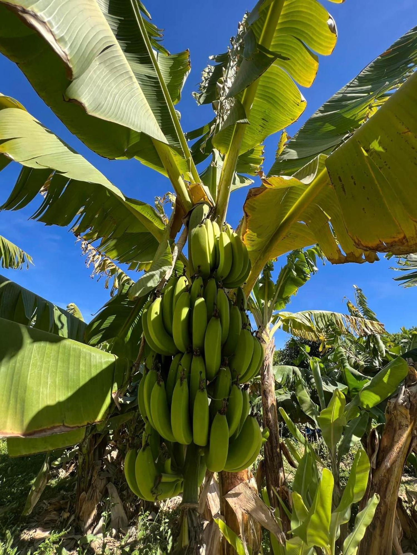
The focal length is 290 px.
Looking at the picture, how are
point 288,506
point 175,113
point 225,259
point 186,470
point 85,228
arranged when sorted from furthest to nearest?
1. point 288,506
2. point 85,228
3. point 175,113
4. point 225,259
5. point 186,470

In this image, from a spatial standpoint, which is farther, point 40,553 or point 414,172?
point 40,553

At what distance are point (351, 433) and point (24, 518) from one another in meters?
3.95

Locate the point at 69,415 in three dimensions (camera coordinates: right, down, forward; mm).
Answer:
(-528, 528, 1086)

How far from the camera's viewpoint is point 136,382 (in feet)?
13.3

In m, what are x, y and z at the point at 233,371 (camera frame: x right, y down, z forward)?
(0.10, 0.37, 1.12)

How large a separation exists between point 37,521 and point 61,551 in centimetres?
168

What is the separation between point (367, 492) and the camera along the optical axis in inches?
74.5

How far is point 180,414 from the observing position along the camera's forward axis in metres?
0.96

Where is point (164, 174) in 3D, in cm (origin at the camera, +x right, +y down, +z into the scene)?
(-27, -64, 177)

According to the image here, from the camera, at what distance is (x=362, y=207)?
3.92ft

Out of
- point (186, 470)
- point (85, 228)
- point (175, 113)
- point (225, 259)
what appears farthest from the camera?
point (85, 228)

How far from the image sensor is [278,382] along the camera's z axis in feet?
14.5

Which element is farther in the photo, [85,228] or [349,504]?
[85,228]

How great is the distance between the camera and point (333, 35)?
1.44 meters

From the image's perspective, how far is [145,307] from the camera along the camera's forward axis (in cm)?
164

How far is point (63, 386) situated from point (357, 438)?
2183 millimetres

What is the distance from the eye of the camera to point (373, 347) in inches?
209

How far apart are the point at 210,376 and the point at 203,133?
179 cm

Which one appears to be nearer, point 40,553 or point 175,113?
point 175,113

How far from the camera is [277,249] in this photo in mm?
1924

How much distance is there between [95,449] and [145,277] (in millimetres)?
3579

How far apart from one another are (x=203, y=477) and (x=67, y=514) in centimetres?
356
